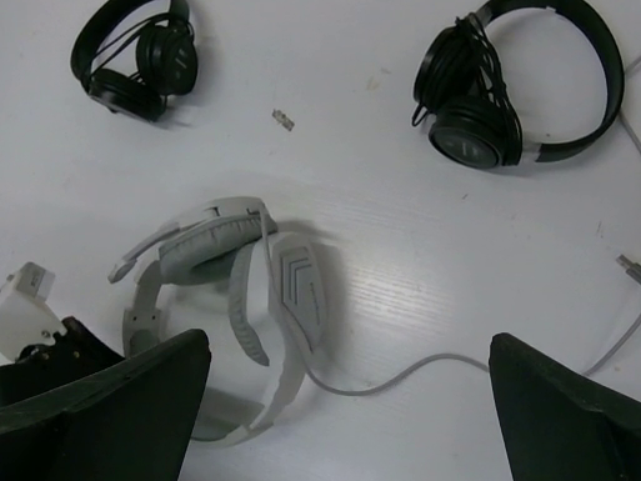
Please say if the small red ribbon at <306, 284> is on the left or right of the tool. can't see any small red ribbon
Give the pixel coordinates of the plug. <636, 266>
